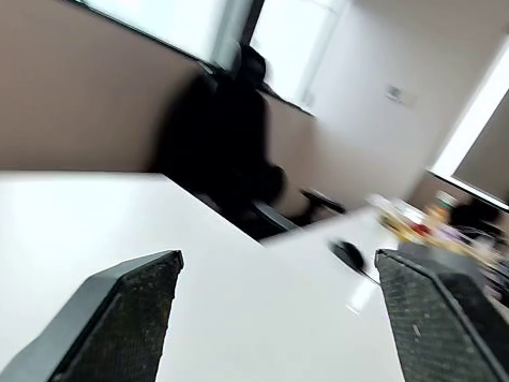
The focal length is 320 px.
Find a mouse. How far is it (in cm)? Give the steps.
Position in the image: (343, 250)
Edge pixels: (334, 241), (364, 267)
Size in pixels = √((364 - 334)² + (267 - 241)²) = 40 px
Physical size ≈ 8.3 cm
Depth = focal length × physical size / size in pixels = 320 × 8.3 / 40 = 66.4 cm
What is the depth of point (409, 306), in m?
0.080
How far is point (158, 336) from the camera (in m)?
0.085
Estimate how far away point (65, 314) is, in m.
0.062
